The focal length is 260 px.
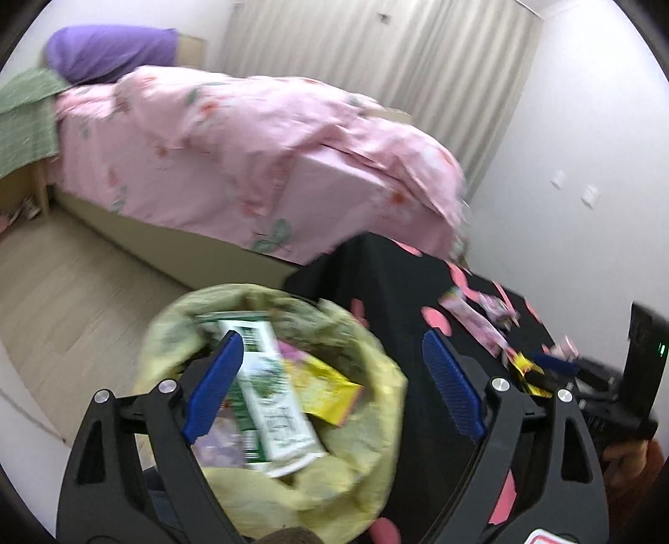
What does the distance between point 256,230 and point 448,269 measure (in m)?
0.43

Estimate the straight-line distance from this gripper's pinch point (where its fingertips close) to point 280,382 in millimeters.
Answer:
128

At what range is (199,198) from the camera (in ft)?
1.90

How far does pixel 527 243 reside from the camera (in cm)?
113.3

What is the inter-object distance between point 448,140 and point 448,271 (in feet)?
6.57

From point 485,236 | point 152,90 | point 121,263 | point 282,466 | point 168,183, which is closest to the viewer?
point 282,466

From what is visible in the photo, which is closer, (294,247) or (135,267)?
(294,247)

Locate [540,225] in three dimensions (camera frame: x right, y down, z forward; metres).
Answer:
(1.141, -0.227, 1.043)

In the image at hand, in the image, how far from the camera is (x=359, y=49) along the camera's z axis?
5.284 feet

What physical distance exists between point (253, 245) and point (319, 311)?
0.41 metres

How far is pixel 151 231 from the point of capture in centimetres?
68.4

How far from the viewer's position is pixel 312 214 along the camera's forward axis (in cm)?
55.0

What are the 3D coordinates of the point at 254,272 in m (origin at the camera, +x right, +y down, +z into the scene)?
(-0.208, 0.014, 0.673)

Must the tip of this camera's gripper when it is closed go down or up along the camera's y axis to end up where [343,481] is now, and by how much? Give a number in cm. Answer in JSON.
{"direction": "down", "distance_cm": 11.8}

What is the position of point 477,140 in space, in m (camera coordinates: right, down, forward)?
(1.305, -1.129, 1.823)

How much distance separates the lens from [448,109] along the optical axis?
5.702 ft

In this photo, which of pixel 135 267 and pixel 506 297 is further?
pixel 135 267

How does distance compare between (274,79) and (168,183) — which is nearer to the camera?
(274,79)

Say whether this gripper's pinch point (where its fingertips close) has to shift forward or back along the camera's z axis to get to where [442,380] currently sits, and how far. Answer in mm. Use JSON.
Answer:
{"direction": "back", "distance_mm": 40}

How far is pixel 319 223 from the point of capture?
1.835 ft

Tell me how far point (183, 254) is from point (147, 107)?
0.46 metres

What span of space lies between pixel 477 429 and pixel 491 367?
0.29 m

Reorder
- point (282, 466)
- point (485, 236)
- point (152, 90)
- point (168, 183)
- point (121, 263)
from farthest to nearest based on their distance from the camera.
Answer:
point (485, 236) > point (121, 263) > point (168, 183) > point (152, 90) > point (282, 466)

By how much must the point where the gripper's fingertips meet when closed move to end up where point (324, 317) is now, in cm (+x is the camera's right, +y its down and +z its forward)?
(-0.7, 1.7, 13.5)

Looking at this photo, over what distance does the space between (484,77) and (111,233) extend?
2.79m

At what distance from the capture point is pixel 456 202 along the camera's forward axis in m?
0.46

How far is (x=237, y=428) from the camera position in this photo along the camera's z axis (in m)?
0.17
